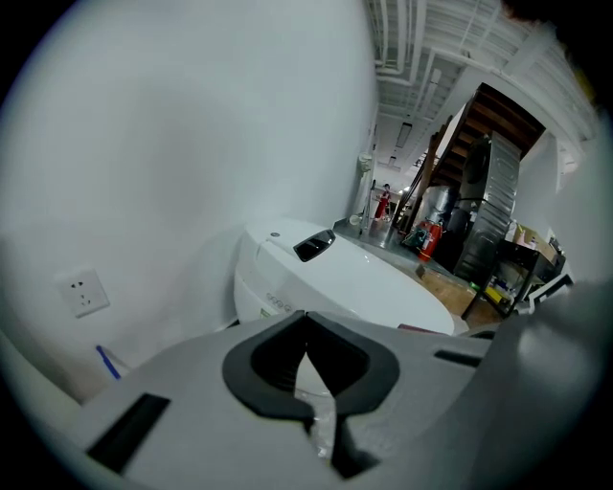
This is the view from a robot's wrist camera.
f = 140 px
point (248,144) depth from viewpoint: 32.0 centimetres
camera depth of point (193,256): 29.6 centimetres
which nearer point (335,256) vs point (281,283): point (281,283)
